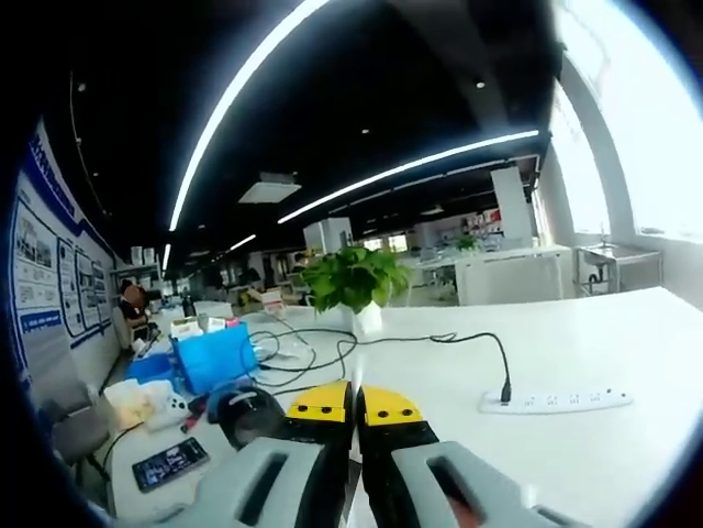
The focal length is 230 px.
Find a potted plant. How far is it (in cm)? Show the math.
Position in the image: (357, 279)
Edge pixels: (320, 260), (386, 302)
Span in pixels = √((386 - 320)² + (302 - 260)²) = 78 px
Physical span ≈ 24.8 cm
Depth = focal length · physical span / span in pixels = 230 · 24.8 / 78 = 73.1 cm
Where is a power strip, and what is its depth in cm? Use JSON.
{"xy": [528, 400], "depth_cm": 26.3}
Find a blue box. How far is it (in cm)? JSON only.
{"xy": [213, 358], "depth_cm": 47.0}
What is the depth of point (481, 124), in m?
2.60
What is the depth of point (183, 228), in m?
4.26
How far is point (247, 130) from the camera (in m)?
2.15
